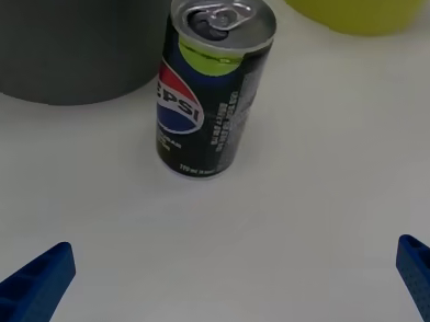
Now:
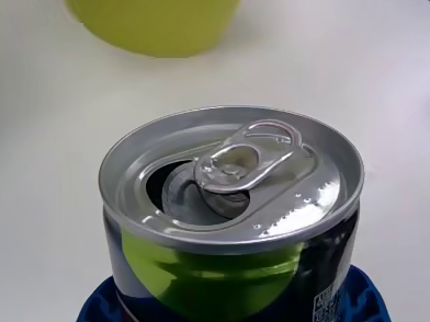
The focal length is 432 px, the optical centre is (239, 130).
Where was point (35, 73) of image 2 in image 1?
hidden
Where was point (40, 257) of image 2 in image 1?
[249, 174]
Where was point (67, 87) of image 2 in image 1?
[274, 49]
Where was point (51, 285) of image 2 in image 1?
[257, 197]
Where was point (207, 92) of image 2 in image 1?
[398, 69]
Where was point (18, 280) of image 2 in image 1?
[232, 187]
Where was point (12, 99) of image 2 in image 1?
hidden
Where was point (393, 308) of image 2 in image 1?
out of view
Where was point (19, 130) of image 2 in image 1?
hidden
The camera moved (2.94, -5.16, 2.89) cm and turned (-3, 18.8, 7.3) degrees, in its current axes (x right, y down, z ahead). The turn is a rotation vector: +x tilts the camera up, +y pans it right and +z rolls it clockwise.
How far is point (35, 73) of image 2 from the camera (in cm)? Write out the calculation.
In image 1: hidden, so can't triangulate
Estimated depth ≈ 32.0 cm
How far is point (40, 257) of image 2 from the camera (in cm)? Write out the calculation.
In image 1: (249, 174)
Lens distortion: small
Corrected for the turn = (249, 174) rotated by (3, -18.8, -7.3) degrees = (108, 160)
Disparity in y = 160 − 257 = -97 px
Pixels from centre = 160 − 130 = 30 px
Depth = (focal length × move down − pixels from centre × move ahead) / disparity = (432 × (-5.16) − 30 × 2.89) / (-97) = (-2229.12 − 86.7) / (-97) = -2315.82 / (-97) = 23.9 cm
